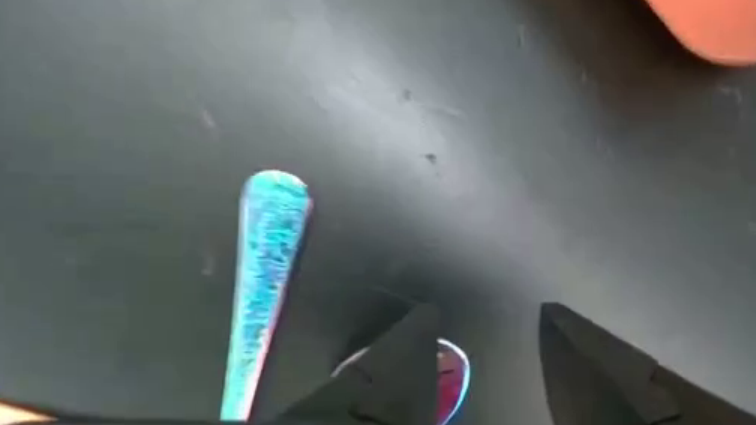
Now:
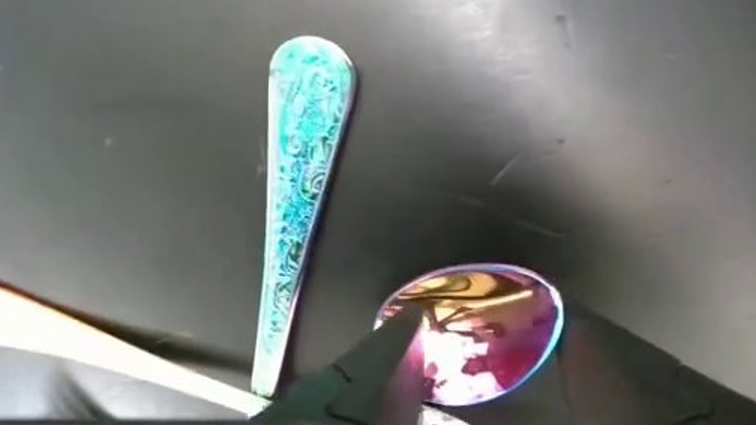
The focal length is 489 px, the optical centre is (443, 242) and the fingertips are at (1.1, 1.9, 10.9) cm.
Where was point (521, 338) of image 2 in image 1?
[441, 388]
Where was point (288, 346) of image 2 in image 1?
[250, 414]
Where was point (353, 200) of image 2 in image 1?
[301, 292]
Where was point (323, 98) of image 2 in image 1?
[286, 215]
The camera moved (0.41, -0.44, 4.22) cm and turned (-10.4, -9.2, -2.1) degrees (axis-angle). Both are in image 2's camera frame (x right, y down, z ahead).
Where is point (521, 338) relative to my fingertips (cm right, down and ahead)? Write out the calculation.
Match in image 1: (441, 388)
Lens distortion: small
With the camera's turn undone = (441, 388) rotated by (10.4, 9.2, 2.1) degrees = (515, 298)
Parallax in y = 298 - 338 = -40 px
Pixels from centre = 298 - 242 = 56 px
Depth = (focal length · move down - pixels from centre · move ahead) / parallax = (489 · (-0.44) - 56 · 4.22) / (-40) = (-215.16 - 236.32) / (-40) = -451.48 / (-40) = 11.3 cm
Right of the camera = (x - centre x) · depth / focal length = (521 - 443) · 11.3 / 489 = 1.8 cm
Down from the camera = (y - centre y) · depth / focal length = (338 - 242) · 11.3 / 489 = 2.2 cm
Offset = (right, down, depth) - fingertips = (1.8, 2.2, 11.3) - (1.1, 1.9, 10.9) = (0.7, 0.3, 0.4) cm
Would closing now pinch that exact spot? yes
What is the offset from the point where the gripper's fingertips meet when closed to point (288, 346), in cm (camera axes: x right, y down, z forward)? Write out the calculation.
Match in image 1: (250, 414)
Lens distortion: small
With the camera's turn undone = (250, 414) rotated by (10.4, 9.2, 2.1) degrees = (338, 308)
Parallax in x = 338 - 288 = 50 px
Pixels from centre = 338 - 443 = -105 px
Depth = (focal length · move right - pixels from centre · move ahead) / parallax = (489 · 0.41 - (-105) · 4.22) / 50 = (200.49 - (-443.1)) / 50 = 643.59 / 50 = 12.9 cm
Right of the camera = (x - centre x) · depth / focal length = (288 - 443) · 12.9 / 489 = -4.1 cm
Down from the camera = (y - centre y) · depth / focal length = (346 - 242) · 12.9 / 489 = 2.7 cm
Offset = (right, down, depth) - fingertips = (-4.1, 2.7, 12.9) - (1.1, 1.9, 10.9) = (-5.2, 0.8, 2.0) cm
Would closing now pinch that exact spot? no
